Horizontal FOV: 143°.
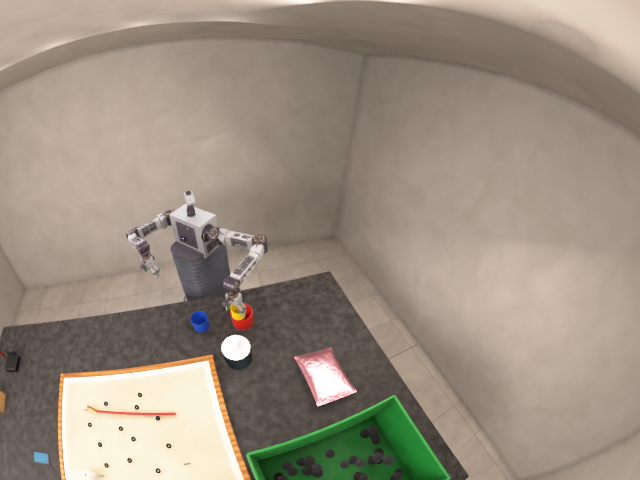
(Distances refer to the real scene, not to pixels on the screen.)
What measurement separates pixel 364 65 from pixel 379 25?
168.5 cm

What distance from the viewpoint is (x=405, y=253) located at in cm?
252.6

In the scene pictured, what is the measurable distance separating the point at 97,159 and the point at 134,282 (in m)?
1.55

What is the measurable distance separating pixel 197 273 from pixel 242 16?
1815 millimetres

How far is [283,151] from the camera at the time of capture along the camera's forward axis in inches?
109.09

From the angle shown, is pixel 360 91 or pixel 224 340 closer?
pixel 224 340

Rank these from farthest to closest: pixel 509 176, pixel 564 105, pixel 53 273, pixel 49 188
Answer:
pixel 53 273, pixel 49 188, pixel 509 176, pixel 564 105

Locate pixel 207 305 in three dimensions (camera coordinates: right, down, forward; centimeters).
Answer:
(-83.4, 48.6, 173.8)

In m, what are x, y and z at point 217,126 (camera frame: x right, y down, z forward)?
(-1.036, -1.147, 2.280)

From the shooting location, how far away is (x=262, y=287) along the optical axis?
6.454 feet

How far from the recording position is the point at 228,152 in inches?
98.47

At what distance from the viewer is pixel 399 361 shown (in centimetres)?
230.5

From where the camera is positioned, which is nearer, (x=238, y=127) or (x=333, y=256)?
(x=238, y=127)

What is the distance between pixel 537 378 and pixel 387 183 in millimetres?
2317

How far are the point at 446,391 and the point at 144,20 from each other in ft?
12.10

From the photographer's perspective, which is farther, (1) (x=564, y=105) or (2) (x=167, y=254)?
(2) (x=167, y=254)

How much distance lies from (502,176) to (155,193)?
3.20 m

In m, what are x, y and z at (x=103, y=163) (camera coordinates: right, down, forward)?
(-2.215, -0.783, 1.886)

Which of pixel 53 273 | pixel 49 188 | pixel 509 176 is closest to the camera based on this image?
pixel 509 176

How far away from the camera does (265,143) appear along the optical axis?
2622 millimetres

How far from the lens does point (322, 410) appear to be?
1.25 m

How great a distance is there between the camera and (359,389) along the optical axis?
1382 mm

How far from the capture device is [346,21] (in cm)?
106.7
